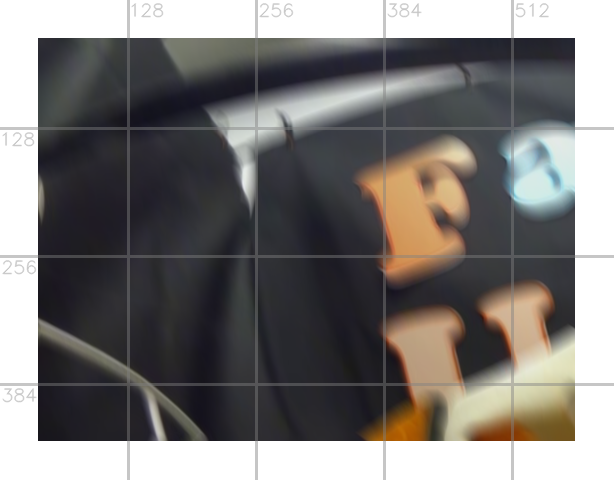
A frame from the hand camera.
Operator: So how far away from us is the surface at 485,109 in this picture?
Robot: 76.2 cm
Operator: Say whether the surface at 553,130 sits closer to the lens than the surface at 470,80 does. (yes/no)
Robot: yes
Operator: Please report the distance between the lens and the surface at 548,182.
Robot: 60.4 cm
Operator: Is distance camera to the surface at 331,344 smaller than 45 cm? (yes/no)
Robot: no
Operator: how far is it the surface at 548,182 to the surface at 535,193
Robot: 3.8 cm
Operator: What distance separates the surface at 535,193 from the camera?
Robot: 61.6 cm
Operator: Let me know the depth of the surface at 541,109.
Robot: 66.9 cm
